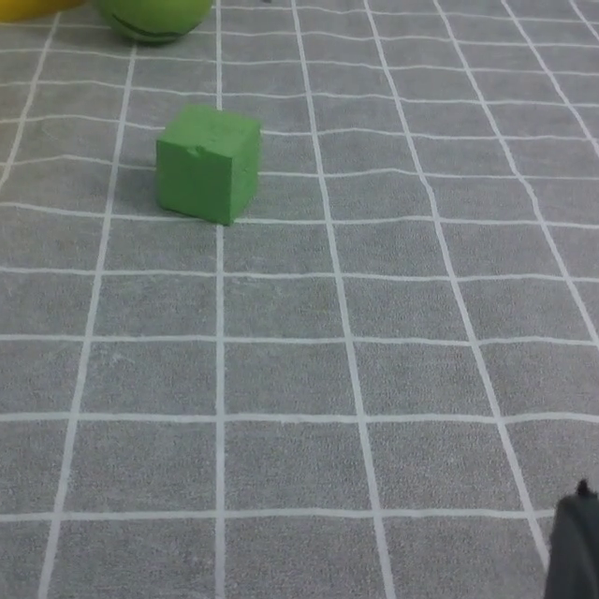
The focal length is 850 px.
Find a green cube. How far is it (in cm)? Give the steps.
Position in the image: (208, 162)
Edges: (195, 216), (219, 110)
Apparent size = sqrt((219 - 195)^2 + (216 - 110)^2) = 109 px
Actual size ≈ 4.7 cm
Distance = focal length * actual size / apparent size = 850 * 4.7 / 109 = 36.7 cm
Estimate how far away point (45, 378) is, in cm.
29.4
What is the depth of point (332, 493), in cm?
26.4
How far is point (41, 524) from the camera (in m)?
0.250
